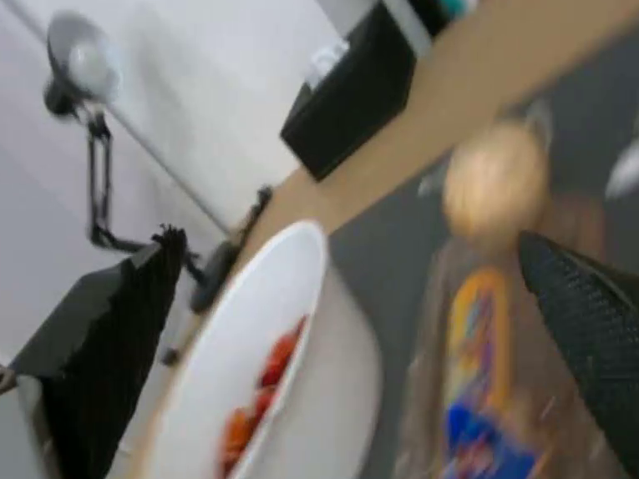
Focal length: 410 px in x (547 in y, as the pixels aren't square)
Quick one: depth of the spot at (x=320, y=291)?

Approximately 28.7 centimeters.

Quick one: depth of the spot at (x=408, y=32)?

Approximately 84.0 centimeters.

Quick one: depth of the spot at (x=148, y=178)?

Approximately 102.4 centimeters.

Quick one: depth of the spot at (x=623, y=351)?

Approximately 8.5 centimeters.

